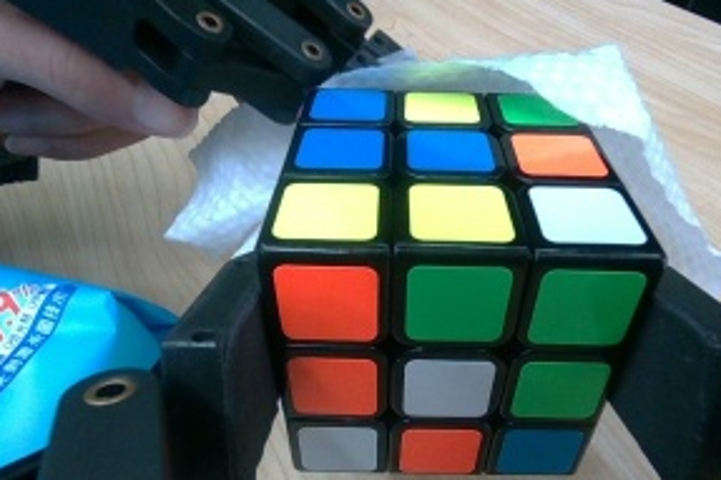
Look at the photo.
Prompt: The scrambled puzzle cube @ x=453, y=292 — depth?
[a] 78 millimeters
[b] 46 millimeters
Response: a

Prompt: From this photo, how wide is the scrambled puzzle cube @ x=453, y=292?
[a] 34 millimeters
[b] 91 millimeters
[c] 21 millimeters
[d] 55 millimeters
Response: d

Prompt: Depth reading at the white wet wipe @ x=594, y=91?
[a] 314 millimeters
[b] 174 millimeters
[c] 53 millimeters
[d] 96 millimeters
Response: d

